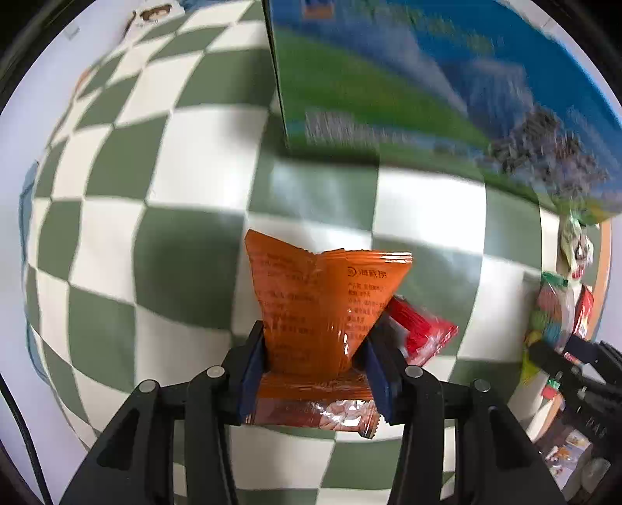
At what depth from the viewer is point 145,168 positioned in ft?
0.467

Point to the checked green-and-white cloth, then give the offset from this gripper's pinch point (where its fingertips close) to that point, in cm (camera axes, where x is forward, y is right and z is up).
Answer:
(187, 163), offset (1.2, -8.9, 10.6)

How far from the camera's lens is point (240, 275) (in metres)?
0.141

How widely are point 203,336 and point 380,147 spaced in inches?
6.47

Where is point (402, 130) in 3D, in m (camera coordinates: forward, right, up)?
(0.112, 0.050, 0.074)

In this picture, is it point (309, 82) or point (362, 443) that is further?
point (362, 443)

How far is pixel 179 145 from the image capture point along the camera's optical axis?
14.3cm

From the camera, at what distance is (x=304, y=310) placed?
9.4cm

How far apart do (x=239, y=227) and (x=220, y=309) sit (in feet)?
0.173

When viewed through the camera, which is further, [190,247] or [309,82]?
[190,247]

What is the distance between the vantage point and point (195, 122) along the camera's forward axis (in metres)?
0.142

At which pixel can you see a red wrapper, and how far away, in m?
(422,330), 0.105 m

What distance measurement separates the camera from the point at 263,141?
14.0 centimetres

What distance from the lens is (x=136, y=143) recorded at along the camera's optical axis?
0.141 metres

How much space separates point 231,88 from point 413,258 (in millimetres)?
184

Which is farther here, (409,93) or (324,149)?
(324,149)

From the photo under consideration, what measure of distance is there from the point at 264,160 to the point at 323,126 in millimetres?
45

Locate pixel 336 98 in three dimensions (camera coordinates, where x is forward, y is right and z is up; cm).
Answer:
(9.5, 1.1, 7.9)

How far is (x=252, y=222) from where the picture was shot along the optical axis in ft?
0.463

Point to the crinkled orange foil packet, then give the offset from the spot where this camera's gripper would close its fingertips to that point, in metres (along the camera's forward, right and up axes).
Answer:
(315, 299), offset (-0.036, 0.001, 0.020)
